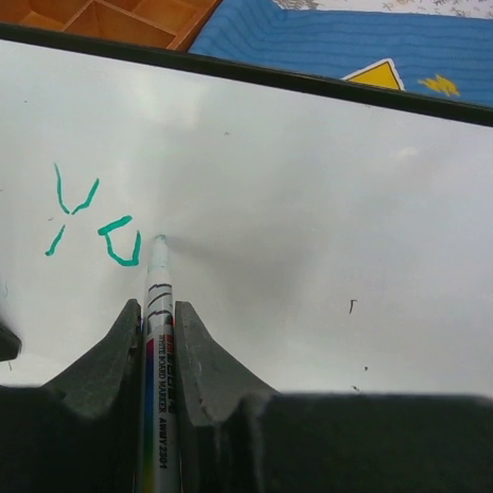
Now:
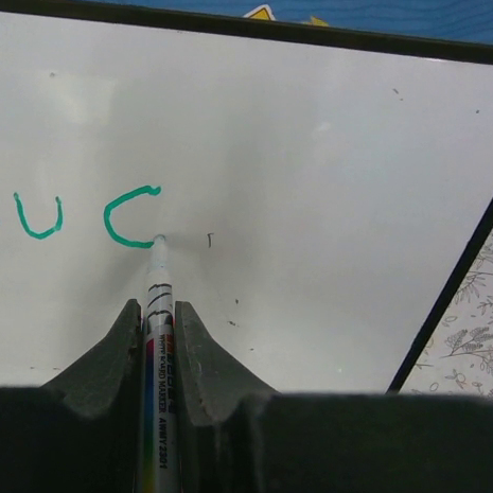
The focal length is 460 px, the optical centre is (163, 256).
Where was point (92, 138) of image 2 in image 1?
[251, 196]
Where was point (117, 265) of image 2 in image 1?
[247, 317]
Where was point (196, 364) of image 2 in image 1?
on the gripper
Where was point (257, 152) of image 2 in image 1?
[419, 227]
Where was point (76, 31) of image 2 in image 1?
[259, 97]
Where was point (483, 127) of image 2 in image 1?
out of view
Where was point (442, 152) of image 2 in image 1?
out of view
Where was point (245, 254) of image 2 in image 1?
[383, 324]
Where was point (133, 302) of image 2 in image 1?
on the gripper
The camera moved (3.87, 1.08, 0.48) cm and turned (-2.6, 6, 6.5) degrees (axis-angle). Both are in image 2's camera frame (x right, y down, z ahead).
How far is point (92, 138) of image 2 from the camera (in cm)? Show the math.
In image 1: (251, 196)
Lens distortion: small
With the camera's turn undone = (251, 196) rotated by (2.6, -6, -6.5) degrees = (194, 169)
Parallax in x = 194 - 92 = 102 px
Pixels from centre = 194 - 163 = 31 px
Depth = (focal length * move right - pixels from centre * move ahead) / parallax = (460 * 3.87 - 31 * 0.48) / 102 = (1780.2 - 14.88) / 102 = 1765.32 / 102 = 17.3 cm
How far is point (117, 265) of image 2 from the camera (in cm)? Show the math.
In image 1: (247, 317)
Lens distortion: small
With the camera's turn undone = (247, 317) rotated by (2.6, -6, -6.5) degrees = (203, 288)
Parallax in x = 203 - 117 = 86 px
Pixels from centre = 203 - 163 = 40 px
Depth = (focal length * move right - pixels from centre * move ahead) / parallax = (460 * 3.87 - 40 * 0.48) / 86 = (1780.2 - 19.2) / 86 = 1761 / 86 = 20.5 cm
